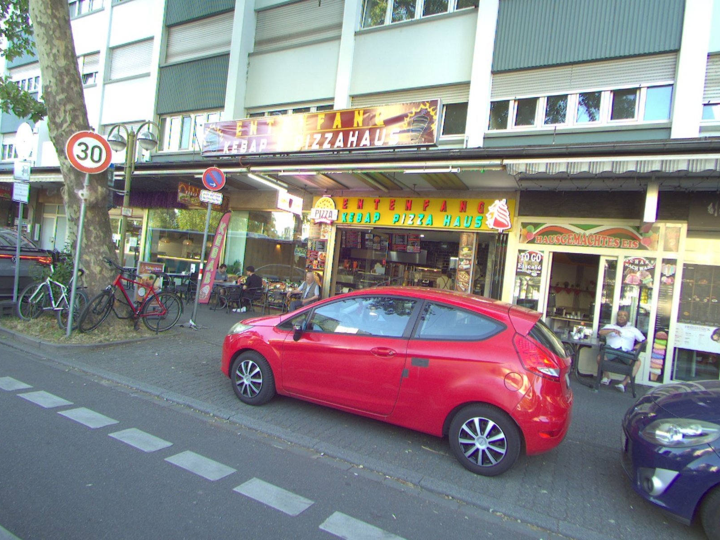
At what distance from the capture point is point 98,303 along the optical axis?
23.2 ft

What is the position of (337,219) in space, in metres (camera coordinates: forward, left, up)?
(11.09, 0.57, 1.21)

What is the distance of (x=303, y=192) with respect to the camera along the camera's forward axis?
38.8ft

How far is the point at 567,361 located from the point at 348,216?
7750 millimetres

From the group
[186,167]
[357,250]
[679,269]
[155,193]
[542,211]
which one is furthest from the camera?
[357,250]

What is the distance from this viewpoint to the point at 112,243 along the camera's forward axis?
711cm

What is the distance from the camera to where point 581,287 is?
1343 cm

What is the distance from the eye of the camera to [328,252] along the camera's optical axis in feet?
37.2

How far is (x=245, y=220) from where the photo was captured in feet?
43.5

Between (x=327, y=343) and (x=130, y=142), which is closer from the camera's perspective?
(x=327, y=343)

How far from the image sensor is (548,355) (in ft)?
12.4

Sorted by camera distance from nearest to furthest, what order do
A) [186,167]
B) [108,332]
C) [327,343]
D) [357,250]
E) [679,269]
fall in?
[327,343], [108,332], [679,269], [186,167], [357,250]

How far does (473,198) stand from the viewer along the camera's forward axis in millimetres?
9702

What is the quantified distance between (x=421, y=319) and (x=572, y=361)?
1.38m

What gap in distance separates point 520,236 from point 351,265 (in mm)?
10000

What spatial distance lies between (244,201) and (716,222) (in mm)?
10702

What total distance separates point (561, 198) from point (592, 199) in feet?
1.78

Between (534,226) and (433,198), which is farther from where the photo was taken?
(433,198)

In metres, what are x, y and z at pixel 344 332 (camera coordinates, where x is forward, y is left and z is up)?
(4.60, 0.17, -0.63)

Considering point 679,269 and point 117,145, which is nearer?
point 679,269

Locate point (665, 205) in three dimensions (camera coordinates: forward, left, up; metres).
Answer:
(8.13, -5.42, 1.10)

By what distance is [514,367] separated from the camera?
3736 mm

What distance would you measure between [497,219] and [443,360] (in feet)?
20.0
